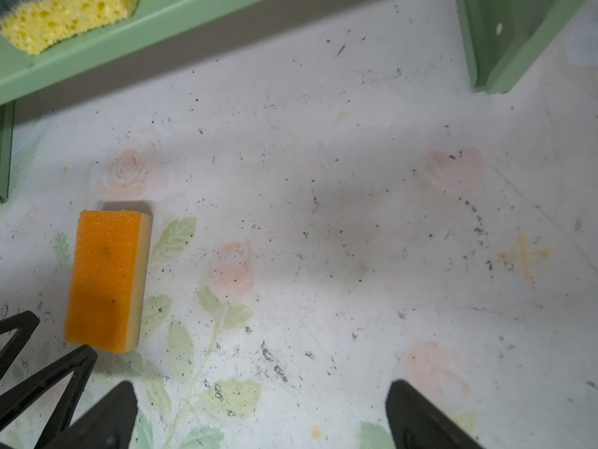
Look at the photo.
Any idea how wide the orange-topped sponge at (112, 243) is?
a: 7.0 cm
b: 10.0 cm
a

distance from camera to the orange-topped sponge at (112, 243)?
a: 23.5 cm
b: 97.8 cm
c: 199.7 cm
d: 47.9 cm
a

